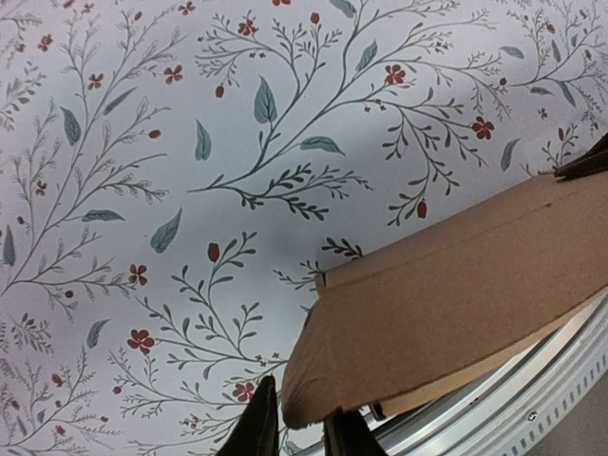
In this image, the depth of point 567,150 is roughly twenty centimetres.
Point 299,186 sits nineteen centimetres from the camera.
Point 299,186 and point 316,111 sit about five centimetres from each other.
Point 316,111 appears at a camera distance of nineteen centimetres.
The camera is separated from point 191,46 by nineteen centimetres.
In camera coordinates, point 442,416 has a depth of twenty centimetres.
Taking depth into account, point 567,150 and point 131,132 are thirty-three centimetres apart.
